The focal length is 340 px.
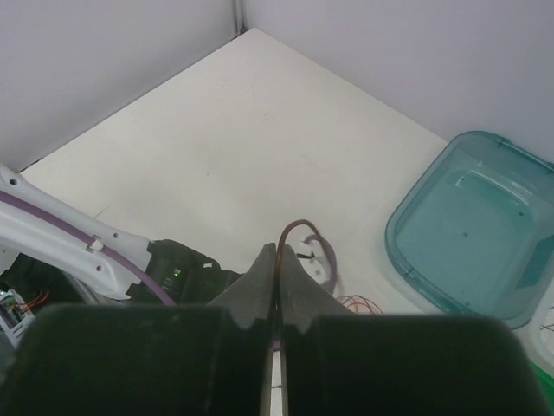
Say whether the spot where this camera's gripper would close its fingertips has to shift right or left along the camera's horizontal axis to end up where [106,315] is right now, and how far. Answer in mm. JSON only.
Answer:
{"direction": "left", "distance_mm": 16}

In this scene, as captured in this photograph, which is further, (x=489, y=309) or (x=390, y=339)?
(x=489, y=309)

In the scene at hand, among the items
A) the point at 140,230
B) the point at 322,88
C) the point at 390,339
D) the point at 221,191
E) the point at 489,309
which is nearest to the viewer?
the point at 390,339

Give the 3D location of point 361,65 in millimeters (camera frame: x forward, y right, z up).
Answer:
(788, 196, 344)

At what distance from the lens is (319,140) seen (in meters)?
0.756

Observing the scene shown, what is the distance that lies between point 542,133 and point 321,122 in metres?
0.422

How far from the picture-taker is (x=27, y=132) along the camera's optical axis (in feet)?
2.418

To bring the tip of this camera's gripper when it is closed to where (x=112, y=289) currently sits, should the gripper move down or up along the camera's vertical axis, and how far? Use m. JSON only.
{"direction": "down", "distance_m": 0.053}

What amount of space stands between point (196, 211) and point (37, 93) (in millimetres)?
427

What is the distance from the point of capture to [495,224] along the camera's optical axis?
0.656m

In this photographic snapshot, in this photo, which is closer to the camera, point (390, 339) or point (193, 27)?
point (390, 339)

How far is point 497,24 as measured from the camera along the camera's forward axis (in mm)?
545

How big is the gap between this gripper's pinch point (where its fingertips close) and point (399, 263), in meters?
0.432

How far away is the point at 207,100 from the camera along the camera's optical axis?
32.06 inches

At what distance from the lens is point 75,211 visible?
11.93 inches

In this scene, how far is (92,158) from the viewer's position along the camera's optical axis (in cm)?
72.7

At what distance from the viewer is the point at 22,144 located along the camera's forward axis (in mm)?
745

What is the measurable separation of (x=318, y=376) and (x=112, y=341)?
20 millimetres

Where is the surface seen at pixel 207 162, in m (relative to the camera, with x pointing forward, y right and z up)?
(0.723, -0.151, 0.107)

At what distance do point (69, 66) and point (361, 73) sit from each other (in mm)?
652

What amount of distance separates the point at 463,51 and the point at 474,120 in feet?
0.462

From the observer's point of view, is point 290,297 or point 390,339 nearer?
point 390,339

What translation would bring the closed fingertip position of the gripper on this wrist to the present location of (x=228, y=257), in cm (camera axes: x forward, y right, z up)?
(46.8, -8.8, -6.5)

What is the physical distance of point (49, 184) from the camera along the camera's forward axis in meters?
0.695

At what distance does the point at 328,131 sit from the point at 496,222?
15.39 inches

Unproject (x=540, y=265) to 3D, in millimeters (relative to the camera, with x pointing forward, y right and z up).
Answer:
(556, 437, -88)

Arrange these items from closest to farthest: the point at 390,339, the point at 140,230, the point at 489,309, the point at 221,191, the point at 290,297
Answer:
the point at 390,339 → the point at 290,297 → the point at 489,309 → the point at 140,230 → the point at 221,191
